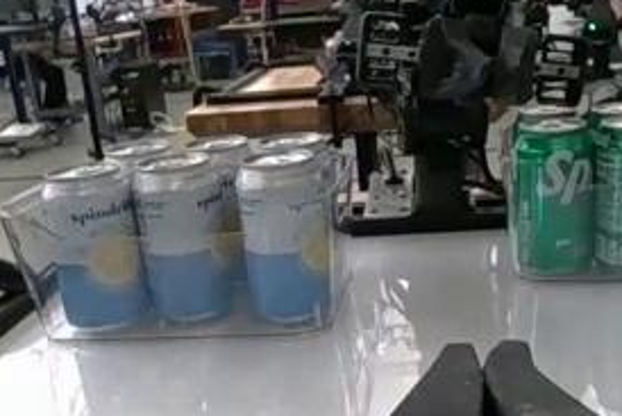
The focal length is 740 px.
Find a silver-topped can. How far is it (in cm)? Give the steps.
Location: (89, 221)
Edges: (80, 164), (108, 326)
Size in the image = √((108 − 80)² + (326 − 164)²) = 164 px
Actual size ≈ 12.5 cm
Depth = focal length × actual size ÷ size in the image = 740 × 12.5 ÷ 164 = 56.4 cm
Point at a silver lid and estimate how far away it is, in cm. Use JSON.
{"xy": [85, 171], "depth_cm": 55.6}
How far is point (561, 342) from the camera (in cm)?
51.2
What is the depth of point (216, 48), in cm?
472.8
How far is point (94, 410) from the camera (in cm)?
47.5
